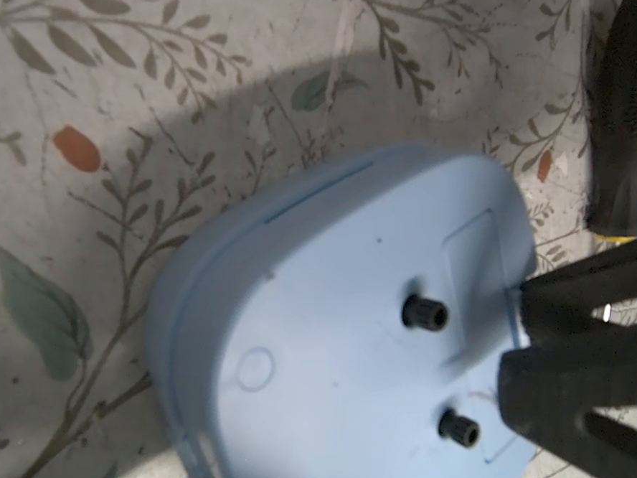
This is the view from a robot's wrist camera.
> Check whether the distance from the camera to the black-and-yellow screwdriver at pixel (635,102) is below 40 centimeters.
Yes.
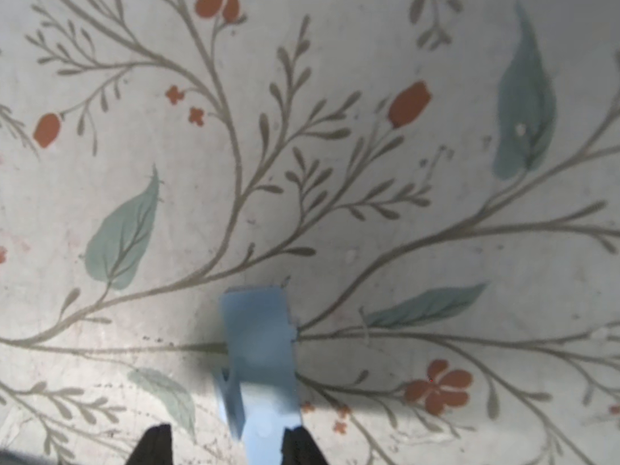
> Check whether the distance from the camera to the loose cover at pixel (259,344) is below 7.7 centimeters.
No.
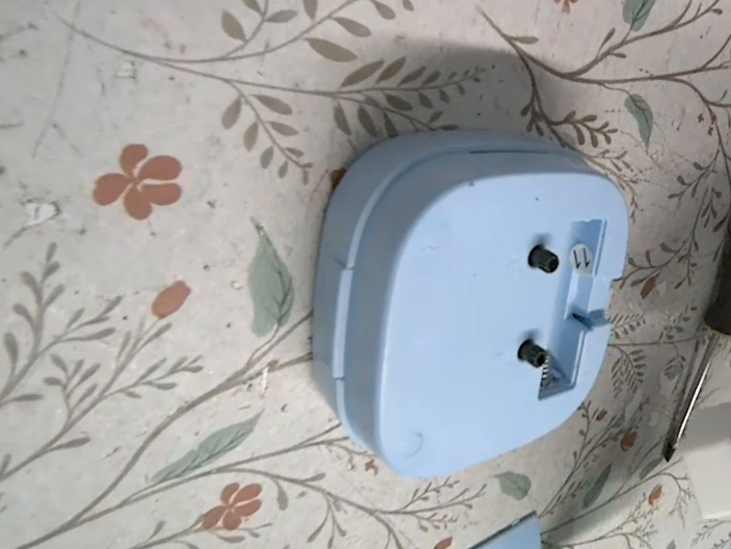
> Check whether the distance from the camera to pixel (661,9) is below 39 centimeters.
Yes.
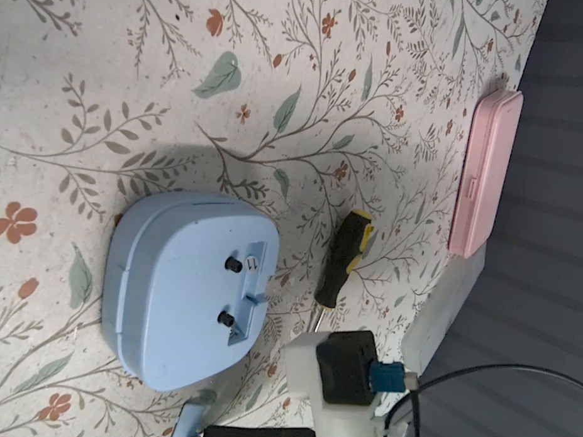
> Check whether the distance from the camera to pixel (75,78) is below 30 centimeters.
Yes.
